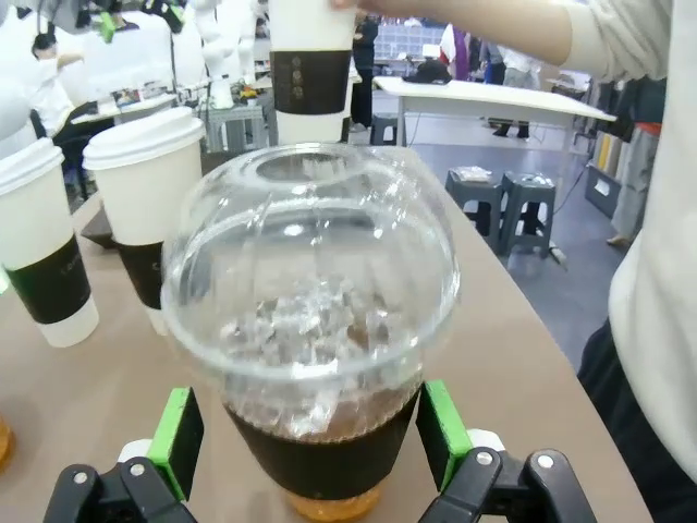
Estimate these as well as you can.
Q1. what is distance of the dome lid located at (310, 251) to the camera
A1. 8.9 cm, roughly.

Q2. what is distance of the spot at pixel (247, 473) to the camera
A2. 20.5 cm, roughly.

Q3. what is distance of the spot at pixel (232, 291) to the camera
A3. 9.0 cm, roughly.

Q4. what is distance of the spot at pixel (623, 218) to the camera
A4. 217.2 cm, roughly.

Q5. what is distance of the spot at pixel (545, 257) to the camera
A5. 207.9 cm, roughly.

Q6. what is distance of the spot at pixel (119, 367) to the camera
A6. 27.1 cm, roughly.

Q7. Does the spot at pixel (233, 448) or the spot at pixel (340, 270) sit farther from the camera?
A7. The spot at pixel (233, 448) is the farther one.

